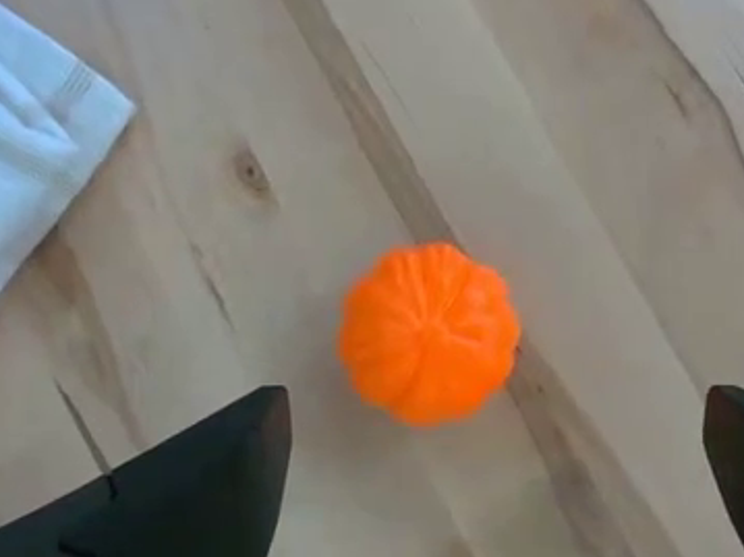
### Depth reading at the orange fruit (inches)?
7.0 inches

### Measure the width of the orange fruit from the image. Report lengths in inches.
2.0 inches

